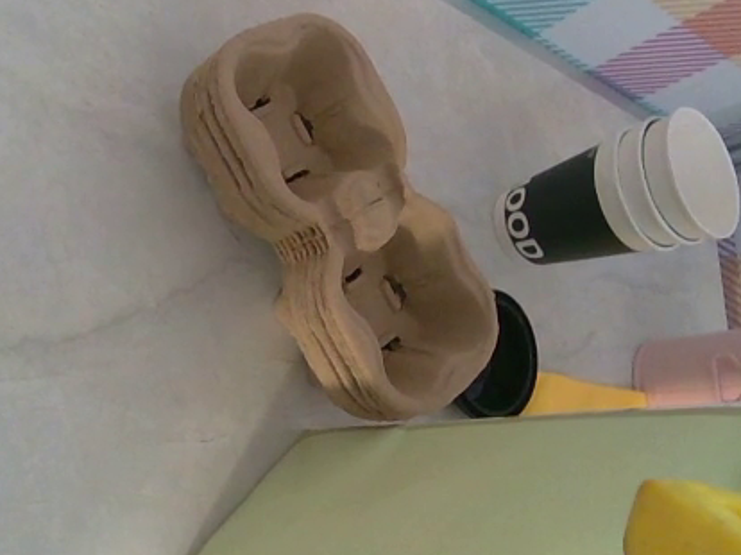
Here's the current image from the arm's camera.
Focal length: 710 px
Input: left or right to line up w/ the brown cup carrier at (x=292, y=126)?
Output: Aligning the TCP with the brown cup carrier at (x=292, y=126) requires a shift to the right.
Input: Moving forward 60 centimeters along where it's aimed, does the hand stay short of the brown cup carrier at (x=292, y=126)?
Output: No
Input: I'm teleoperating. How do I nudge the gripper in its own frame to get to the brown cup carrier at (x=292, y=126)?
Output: The fingertips will meet the brown cup carrier at (x=292, y=126) after a gripper-frame move of 1.3 centimeters to the right, 3.8 centimeters down and 32.2 centimeters forward.
